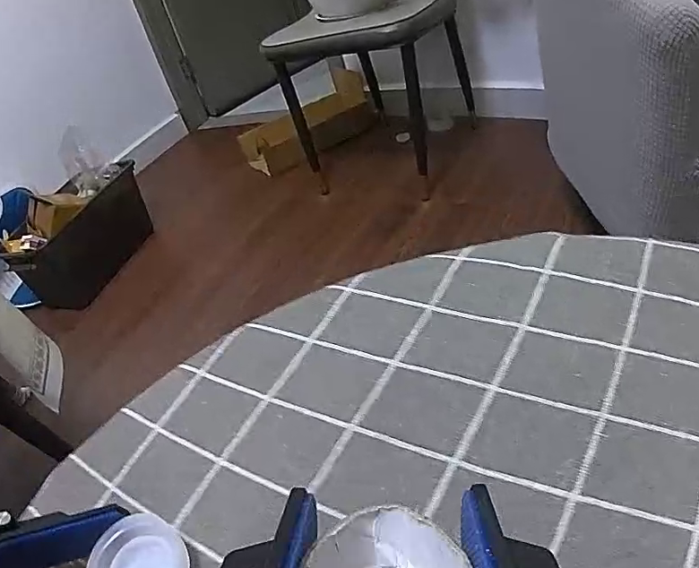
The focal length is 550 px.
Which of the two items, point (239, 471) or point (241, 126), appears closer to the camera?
point (239, 471)

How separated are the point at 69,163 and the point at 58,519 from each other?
4.927 ft

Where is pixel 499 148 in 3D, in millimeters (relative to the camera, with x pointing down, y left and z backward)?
(-375, -398, -1425)

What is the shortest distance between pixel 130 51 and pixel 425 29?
144.2 cm

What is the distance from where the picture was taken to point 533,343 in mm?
201

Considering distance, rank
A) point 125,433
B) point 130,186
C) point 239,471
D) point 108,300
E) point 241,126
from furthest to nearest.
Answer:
point 241,126
point 130,186
point 108,300
point 125,433
point 239,471

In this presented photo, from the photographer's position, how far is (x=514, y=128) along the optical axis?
4.920 feet

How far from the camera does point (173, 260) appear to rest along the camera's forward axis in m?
1.445

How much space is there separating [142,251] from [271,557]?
5.198ft

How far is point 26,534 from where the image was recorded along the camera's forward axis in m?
0.153

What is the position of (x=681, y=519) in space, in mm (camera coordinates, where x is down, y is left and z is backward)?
(68, -99, -131)

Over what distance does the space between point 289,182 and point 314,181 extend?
8.5 cm

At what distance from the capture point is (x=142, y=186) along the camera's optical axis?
1.985 metres

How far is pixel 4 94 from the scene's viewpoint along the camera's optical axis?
1.590 meters

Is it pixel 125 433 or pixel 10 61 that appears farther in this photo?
pixel 10 61

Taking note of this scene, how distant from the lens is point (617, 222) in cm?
81.2

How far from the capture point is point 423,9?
111.5 centimetres

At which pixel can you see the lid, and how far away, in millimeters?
(137, 558), 170 millimeters
